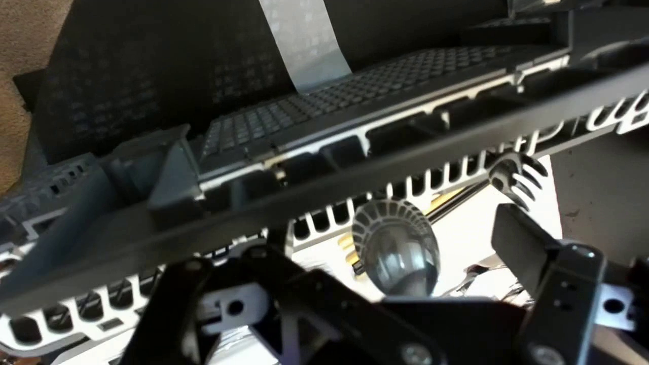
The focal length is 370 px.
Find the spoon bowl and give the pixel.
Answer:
(398, 254)

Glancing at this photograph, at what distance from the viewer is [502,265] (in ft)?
1.26

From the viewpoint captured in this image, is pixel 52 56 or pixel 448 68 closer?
pixel 448 68

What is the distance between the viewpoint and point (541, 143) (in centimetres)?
24.6

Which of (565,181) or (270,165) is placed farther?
(565,181)

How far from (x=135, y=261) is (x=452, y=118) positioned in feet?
0.28

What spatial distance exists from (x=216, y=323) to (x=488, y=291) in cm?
36.3

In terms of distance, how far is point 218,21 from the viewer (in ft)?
0.93

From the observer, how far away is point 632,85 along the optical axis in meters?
0.10

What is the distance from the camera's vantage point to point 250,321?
0.12 meters

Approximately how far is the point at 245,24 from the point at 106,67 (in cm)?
10.7

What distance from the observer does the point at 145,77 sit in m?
0.28

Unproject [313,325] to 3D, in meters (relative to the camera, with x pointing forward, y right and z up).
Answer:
(0.088, -0.003, -0.033)

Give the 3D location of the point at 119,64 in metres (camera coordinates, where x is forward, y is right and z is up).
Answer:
(0.276, -0.154, 0.089)

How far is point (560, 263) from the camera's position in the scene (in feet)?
0.35

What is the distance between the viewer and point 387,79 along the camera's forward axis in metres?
0.25

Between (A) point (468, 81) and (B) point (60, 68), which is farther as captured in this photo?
(B) point (60, 68)

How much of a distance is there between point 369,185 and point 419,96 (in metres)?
0.11
